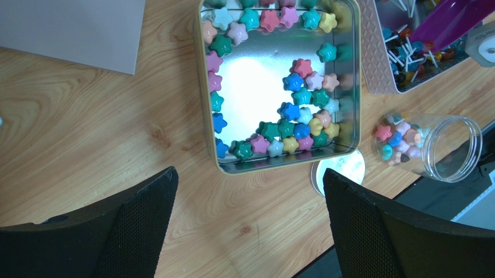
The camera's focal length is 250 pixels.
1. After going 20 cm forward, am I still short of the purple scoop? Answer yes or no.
yes
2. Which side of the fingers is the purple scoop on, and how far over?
right 27.4 cm
